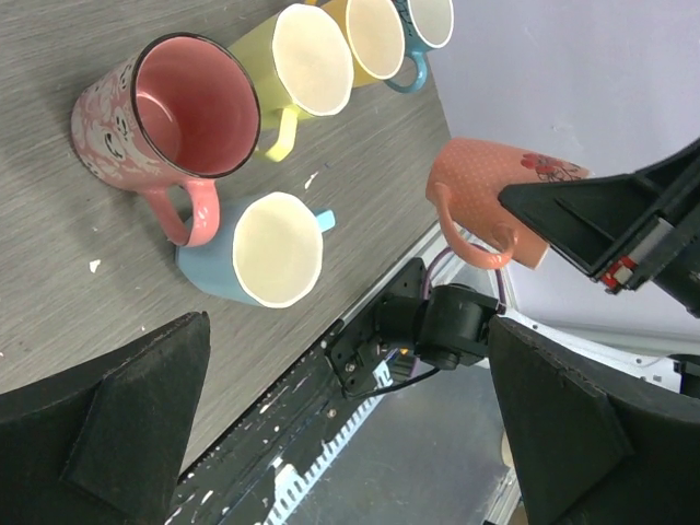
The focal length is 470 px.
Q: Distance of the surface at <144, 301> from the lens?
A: 38.5 cm
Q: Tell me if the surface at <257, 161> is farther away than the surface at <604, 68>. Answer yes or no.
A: No
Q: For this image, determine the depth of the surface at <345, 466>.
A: 55.3 cm
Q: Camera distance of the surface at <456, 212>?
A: 34.6 cm
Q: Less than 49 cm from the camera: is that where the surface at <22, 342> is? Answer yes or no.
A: Yes
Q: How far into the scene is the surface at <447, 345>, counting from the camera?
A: 47.8 cm
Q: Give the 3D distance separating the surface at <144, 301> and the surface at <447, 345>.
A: 28.7 cm
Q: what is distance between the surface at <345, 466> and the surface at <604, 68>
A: 56.6 cm
